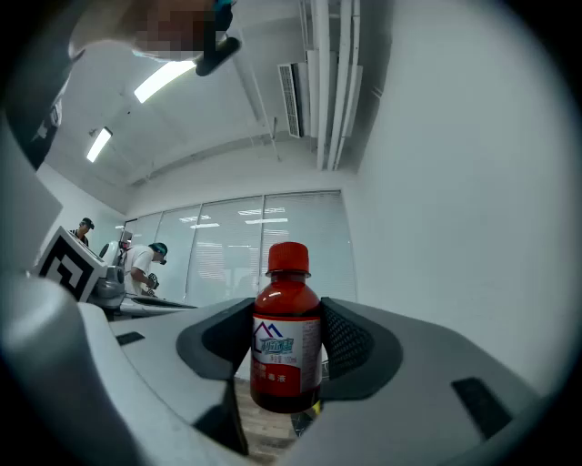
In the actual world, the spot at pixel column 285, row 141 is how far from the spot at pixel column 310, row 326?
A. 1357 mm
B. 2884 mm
B
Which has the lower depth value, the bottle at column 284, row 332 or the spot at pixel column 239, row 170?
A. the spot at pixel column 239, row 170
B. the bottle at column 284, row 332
B
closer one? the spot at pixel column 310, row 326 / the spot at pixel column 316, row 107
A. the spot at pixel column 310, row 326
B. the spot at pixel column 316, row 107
A
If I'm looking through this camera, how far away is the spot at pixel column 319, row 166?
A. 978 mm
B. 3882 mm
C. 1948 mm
C
